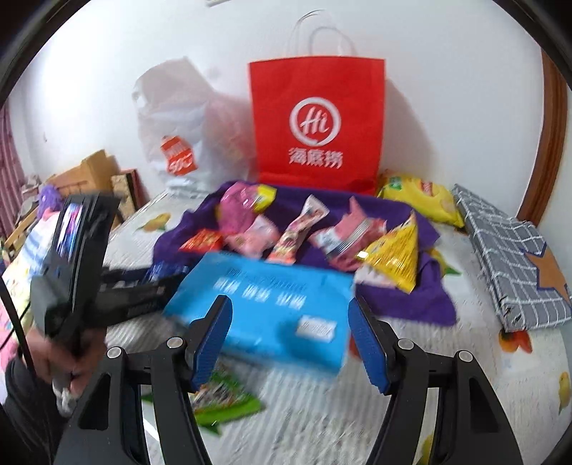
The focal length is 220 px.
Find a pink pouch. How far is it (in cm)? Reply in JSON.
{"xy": [340, 243], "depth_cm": 24.1}
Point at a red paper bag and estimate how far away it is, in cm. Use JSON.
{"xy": [318, 108], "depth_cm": 30.5}
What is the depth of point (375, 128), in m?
0.29
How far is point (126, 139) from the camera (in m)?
0.57
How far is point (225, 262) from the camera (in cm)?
20.0
